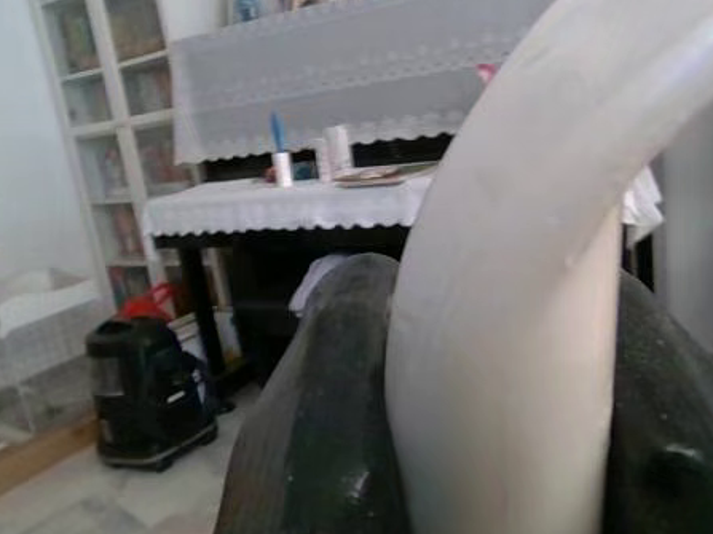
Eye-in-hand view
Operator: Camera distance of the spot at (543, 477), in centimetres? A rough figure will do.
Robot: roughly 6 centimetres
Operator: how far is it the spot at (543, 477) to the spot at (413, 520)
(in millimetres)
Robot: roughly 13 millimetres
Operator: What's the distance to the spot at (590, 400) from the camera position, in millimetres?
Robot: roughly 58 millimetres
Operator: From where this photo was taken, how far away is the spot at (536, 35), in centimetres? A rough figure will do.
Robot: roughly 6 centimetres
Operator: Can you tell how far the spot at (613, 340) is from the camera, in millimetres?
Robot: roughly 60 millimetres
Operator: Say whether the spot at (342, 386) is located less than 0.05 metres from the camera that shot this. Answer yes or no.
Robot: no
